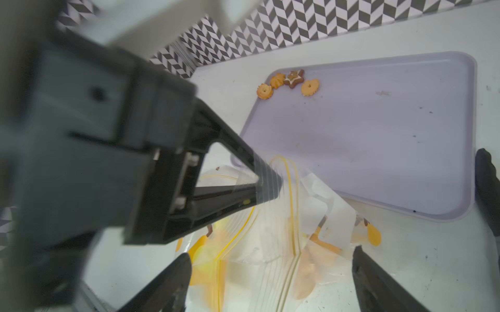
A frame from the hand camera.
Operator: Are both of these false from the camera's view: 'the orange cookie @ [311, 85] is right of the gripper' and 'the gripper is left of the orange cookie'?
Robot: no
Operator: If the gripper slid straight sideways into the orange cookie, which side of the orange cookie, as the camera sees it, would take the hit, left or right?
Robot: left
